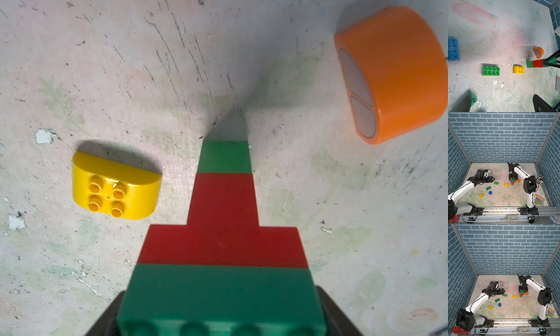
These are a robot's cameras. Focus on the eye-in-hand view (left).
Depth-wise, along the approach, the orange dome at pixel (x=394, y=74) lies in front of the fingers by 2.4 inches.
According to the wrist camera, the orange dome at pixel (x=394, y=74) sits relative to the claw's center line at 2.6 inches up.
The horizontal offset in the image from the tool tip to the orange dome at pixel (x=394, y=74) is 3.3 inches to the right.
